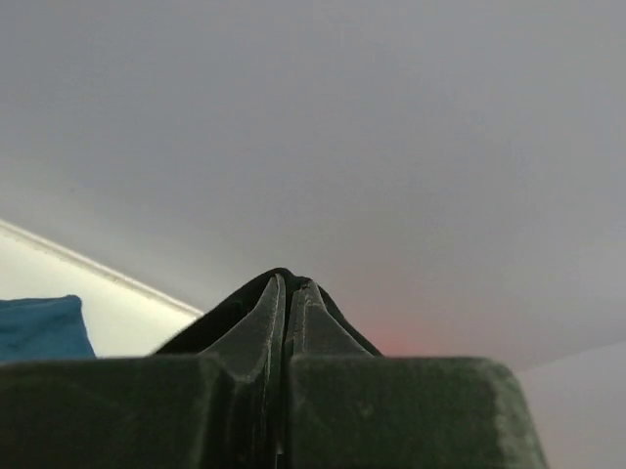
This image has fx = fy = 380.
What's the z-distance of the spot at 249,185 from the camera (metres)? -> About 0.510 m from the camera.
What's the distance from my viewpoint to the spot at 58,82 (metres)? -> The spot at 58,82 sits about 0.410 m away.
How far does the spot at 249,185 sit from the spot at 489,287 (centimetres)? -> Around 44.9 cm, point to point.
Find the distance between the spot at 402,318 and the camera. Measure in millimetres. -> Close to 755 mm.
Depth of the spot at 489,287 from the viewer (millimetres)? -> It's roughly 665 mm from the lens.
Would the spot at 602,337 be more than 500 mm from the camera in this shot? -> Yes
